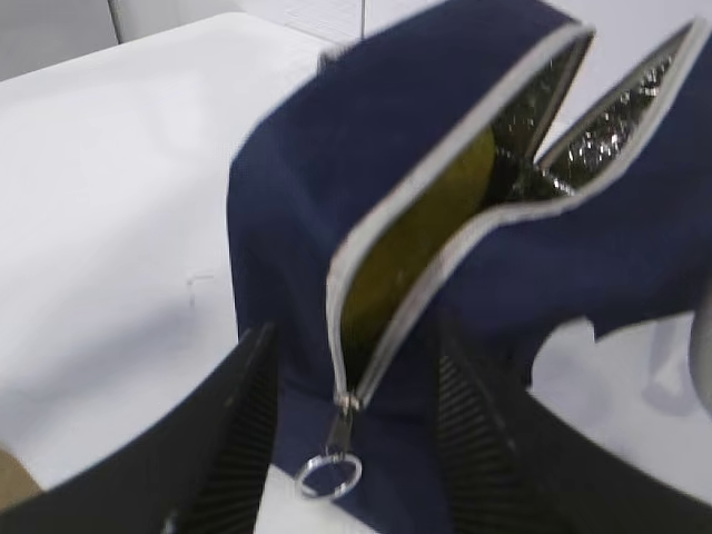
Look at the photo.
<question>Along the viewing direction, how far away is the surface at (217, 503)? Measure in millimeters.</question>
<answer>Roughly 71mm from the viewpoint.</answer>
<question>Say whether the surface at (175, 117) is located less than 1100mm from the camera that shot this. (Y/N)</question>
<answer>Y</answer>
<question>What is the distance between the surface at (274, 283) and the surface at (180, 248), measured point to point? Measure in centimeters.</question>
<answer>About 27.0cm apart.</answer>
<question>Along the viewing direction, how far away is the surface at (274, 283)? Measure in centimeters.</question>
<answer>18.6cm.</answer>
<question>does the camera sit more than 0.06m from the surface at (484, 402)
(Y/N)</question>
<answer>Y</answer>
